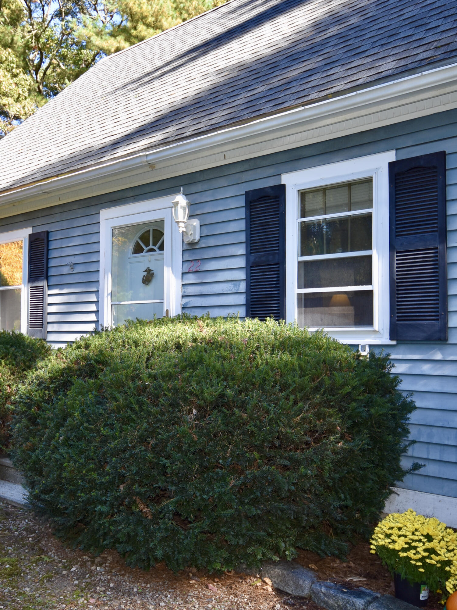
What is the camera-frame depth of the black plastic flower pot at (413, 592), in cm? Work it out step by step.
Opposite edges: (394, 585), (428, 597)
Real size across the view ≈ 18.2 cm
Apparent size = √((428 - 394)² + (597 - 585)²) = 36 px
Focal length ≈ 590 px
Distance from the camera = focal length × real size / apparent size = 590 × 18.2 / 36 = 298.3 cm
